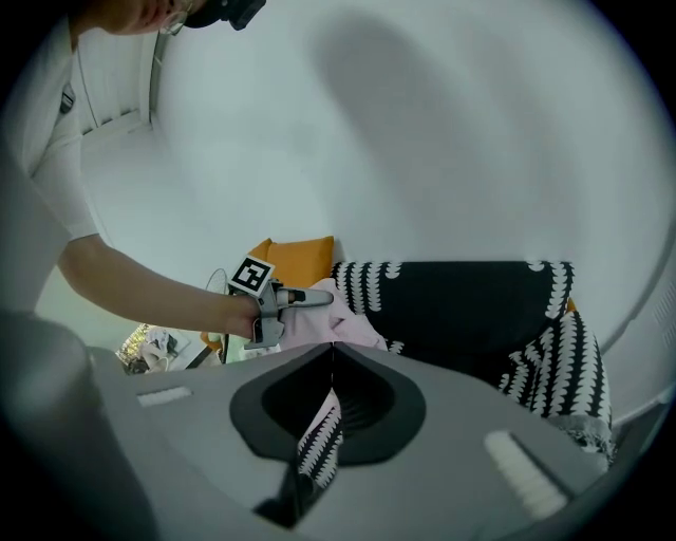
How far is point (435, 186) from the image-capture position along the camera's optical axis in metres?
0.347

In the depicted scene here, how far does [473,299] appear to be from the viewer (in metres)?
0.392

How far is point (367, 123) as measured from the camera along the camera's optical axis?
332mm

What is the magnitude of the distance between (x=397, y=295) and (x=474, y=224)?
0.334 metres

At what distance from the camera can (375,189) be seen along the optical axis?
0.444 metres

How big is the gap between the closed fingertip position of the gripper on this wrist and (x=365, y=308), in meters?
0.573

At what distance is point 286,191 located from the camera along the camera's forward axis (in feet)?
2.050

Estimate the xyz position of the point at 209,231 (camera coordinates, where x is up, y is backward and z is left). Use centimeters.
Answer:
(38.2, -146.1, 139.4)

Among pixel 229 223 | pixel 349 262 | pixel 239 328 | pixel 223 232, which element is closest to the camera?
pixel 239 328

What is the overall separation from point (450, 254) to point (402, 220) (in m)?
0.179

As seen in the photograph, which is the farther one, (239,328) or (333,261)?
(333,261)

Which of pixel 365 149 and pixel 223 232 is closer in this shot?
pixel 365 149

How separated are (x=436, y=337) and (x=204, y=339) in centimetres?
148.9

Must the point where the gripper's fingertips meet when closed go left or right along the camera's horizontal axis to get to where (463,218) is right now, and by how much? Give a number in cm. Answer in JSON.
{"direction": "right", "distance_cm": 34.2}

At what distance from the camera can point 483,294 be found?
14.58 inches

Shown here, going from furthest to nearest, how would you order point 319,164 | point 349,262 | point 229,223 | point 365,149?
point 229,223, point 349,262, point 319,164, point 365,149

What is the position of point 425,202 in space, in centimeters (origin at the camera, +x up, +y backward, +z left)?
(17.6, -38.8, -24.2)

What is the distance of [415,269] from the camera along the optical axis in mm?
502

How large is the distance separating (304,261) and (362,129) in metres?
0.526

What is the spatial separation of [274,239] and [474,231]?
0.899 metres

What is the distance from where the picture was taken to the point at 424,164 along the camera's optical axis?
1.082ft

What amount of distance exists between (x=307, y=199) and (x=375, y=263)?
0.367m

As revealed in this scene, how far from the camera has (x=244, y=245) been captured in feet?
3.689

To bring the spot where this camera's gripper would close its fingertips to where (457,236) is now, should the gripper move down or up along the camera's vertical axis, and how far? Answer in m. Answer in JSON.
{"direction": "up", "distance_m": 0.139}

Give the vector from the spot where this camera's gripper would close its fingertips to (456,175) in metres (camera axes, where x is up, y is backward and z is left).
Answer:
(0.272, -0.194, -0.297)

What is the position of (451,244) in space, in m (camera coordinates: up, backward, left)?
(0.065, -0.407, -0.336)
